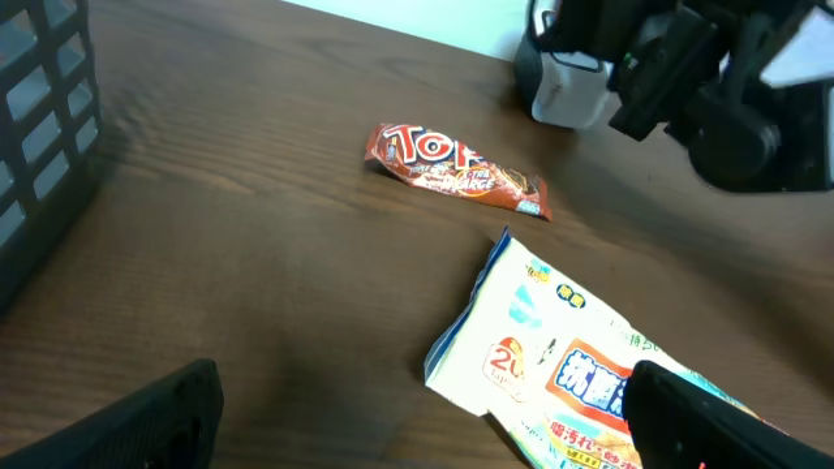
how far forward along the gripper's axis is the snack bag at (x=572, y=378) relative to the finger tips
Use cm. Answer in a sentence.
The fingertips would come level with the snack bag at (x=572, y=378) after a forward move of 10.1 cm.
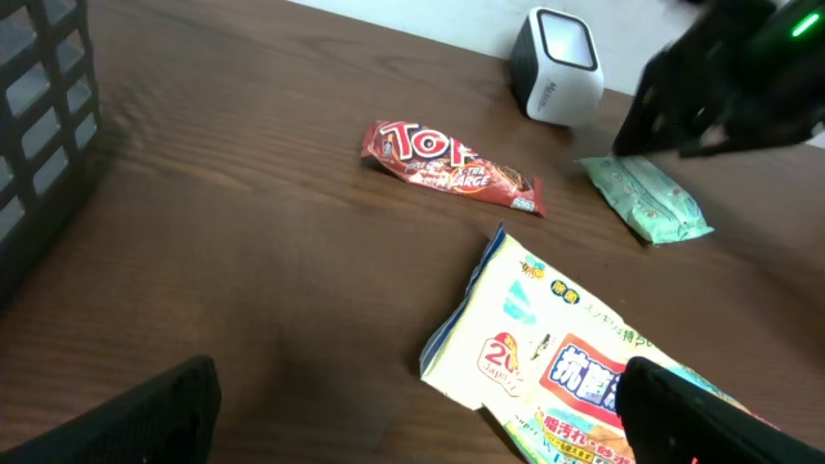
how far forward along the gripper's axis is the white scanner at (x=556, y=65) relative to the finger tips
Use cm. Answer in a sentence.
The fingertips would come level with the white scanner at (x=556, y=65) after a forward move of 40.8 cm.
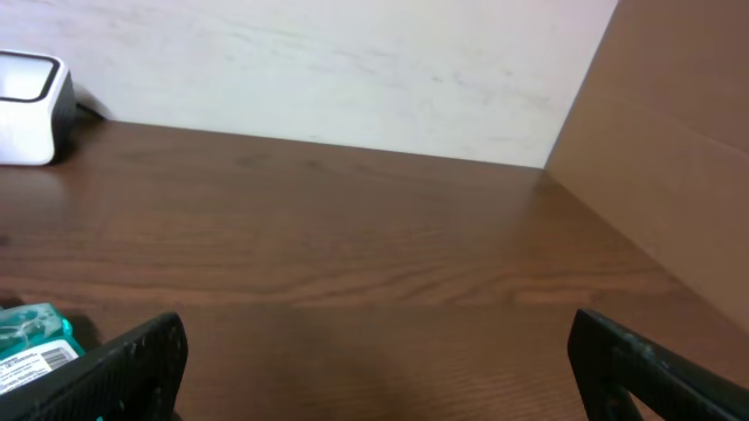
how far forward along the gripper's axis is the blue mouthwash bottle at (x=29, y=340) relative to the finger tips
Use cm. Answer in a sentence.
The fingertips would come level with the blue mouthwash bottle at (x=29, y=340) after a forward move of 8.5 cm.
